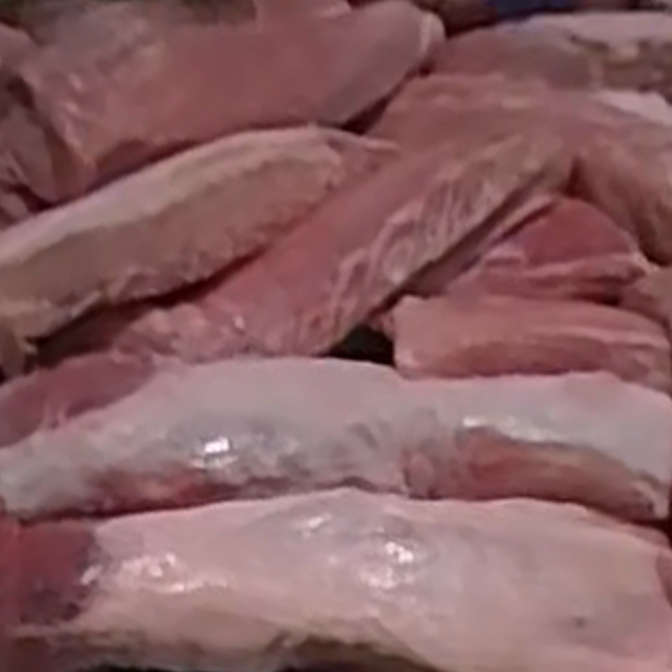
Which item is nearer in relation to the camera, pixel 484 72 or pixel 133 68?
pixel 133 68

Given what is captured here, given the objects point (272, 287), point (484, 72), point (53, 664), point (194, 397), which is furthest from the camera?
point (484, 72)

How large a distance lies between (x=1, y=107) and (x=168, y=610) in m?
0.420

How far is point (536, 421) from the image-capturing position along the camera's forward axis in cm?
106.1

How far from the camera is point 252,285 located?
3.723 ft

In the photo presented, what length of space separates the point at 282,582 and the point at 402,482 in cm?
10.7

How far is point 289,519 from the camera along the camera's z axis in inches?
39.35

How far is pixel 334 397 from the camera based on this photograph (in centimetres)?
106.0

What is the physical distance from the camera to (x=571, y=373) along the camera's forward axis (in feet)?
3.574

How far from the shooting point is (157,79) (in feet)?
3.935

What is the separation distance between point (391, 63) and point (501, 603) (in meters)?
0.570

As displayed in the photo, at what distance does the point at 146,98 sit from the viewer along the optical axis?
1.191 m

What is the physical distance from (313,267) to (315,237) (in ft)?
0.087

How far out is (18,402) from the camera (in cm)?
100.9

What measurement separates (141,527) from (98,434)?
64 mm

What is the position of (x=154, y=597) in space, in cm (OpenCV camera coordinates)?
(-10.4, 15.1, 94.9)

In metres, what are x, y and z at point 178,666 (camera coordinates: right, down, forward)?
(-0.091, 0.193, 0.958)

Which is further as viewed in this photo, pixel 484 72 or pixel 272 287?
pixel 484 72

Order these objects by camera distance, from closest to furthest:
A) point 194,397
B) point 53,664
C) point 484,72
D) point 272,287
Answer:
1. point 53,664
2. point 194,397
3. point 272,287
4. point 484,72

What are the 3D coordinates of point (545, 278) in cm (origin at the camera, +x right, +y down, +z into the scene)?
(14.6, -4.0, 119.8)

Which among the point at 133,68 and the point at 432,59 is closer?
the point at 133,68

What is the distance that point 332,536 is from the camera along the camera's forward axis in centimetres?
100.2

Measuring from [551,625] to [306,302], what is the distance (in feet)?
0.968
